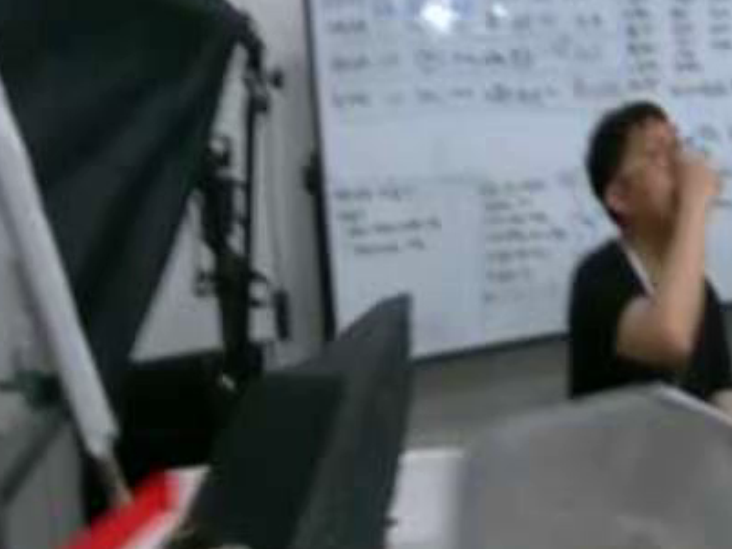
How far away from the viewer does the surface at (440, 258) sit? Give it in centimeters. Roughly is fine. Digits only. 254
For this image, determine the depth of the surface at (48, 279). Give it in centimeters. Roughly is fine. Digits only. 120
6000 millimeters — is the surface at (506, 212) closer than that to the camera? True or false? true
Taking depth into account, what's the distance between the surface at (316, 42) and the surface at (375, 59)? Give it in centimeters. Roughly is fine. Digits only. 16
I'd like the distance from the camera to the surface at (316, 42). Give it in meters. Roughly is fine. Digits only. 2.48
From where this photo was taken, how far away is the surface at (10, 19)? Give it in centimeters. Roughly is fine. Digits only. 115
